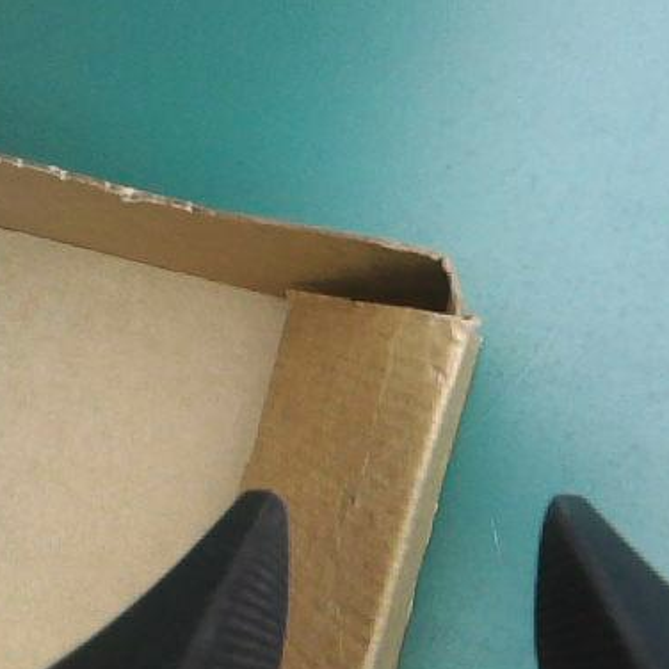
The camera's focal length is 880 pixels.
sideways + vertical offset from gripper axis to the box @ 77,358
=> It's 4.7 inches left and 2.1 inches down.
